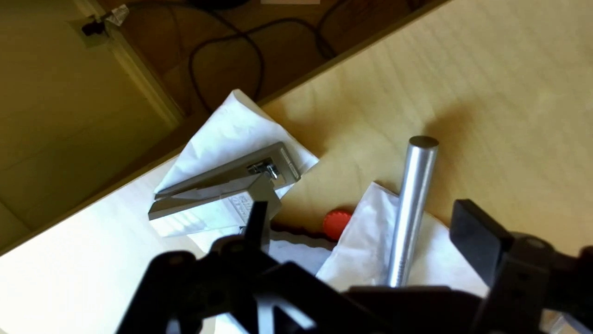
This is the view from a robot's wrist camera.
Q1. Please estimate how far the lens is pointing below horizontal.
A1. 61°

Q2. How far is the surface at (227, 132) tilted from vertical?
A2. 79°

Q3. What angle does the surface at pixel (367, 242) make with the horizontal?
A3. 20°

